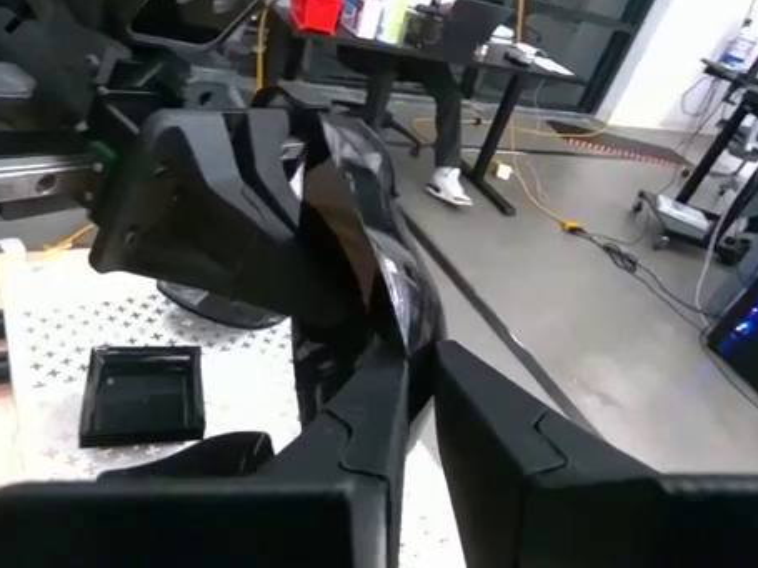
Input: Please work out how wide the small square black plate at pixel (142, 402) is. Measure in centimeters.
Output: Just about 6.1 centimeters.
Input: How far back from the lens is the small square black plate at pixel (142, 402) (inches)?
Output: 11.6 inches, roughly.
